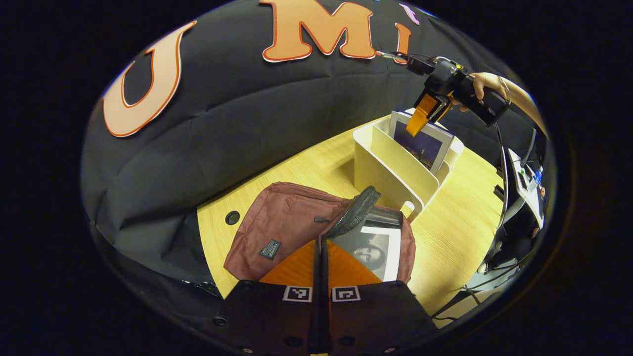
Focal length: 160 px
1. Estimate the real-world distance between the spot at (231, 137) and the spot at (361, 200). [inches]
13.7 inches.
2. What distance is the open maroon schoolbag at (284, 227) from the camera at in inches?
13.0 inches.
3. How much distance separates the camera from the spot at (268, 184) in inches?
21.0 inches.
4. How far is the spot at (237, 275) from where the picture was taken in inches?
9.1 inches.
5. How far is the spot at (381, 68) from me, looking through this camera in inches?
16.7 inches.
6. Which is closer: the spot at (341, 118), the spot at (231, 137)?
The spot at (231, 137).
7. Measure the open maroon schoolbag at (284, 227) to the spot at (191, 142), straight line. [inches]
12.5 inches.
